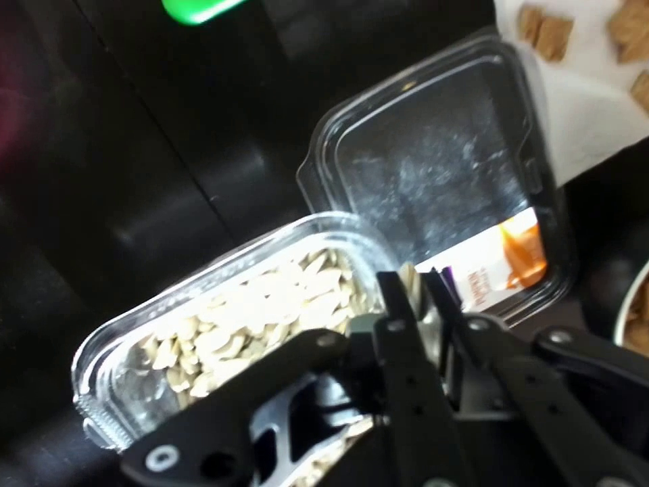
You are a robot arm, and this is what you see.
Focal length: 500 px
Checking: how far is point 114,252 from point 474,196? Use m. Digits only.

0.19

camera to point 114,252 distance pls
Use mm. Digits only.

248

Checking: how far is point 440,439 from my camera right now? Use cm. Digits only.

8

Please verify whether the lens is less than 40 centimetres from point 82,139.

yes

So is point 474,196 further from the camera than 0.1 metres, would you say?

yes

